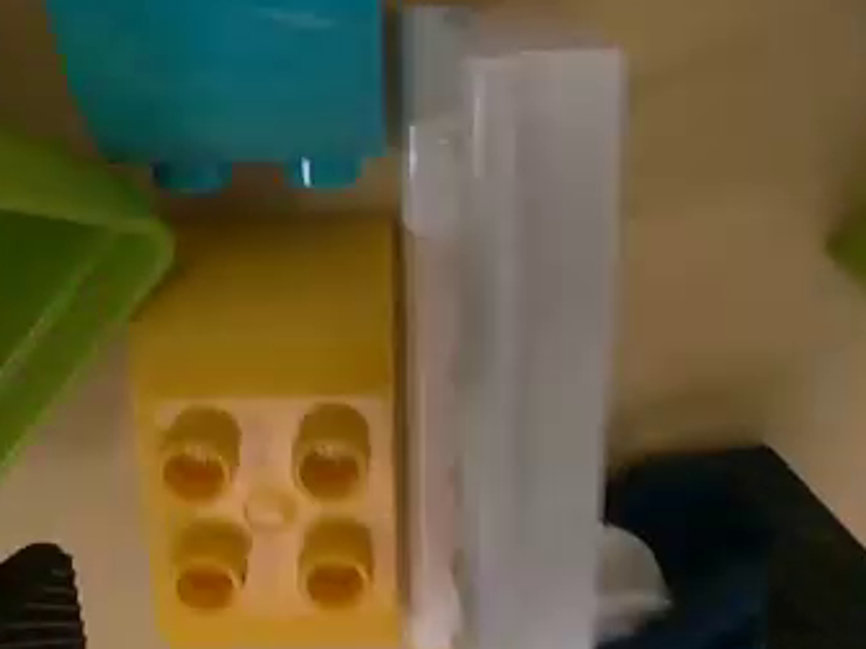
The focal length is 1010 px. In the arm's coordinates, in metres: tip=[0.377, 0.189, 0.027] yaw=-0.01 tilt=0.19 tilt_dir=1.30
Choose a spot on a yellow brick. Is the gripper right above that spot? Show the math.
Yellow brick: at (269, 439)
Where the gripper would land: (412, 454)
Offset right in the image ≈ -0.017 m
Offset up in the image ≈ 0.002 m
Image right, in the arm's axes = (cos(yaw), sin(yaw)) = (cos(-0.01), sin(-0.01)) = (1.000, -0.010)
Image up, in the arm's axes = (-sin(yaw), cos(yaw)) = (0.010, 1.000)
Move = offset right × image right + offset up × image up = -0.017 × (1.000, -0.010) + 0.002 × (0.010, 1.000) = (-0.017, 0.002) m
Goal = tip + move = (0.377, 0.189) + (-0.017, 0.002) = (0.360, 0.191) m
Length of the move = √((-0.017)² + 0.002²) = 0.017 m
Lined up (within 0.02 m)? 0.017 < 0.02, so yes
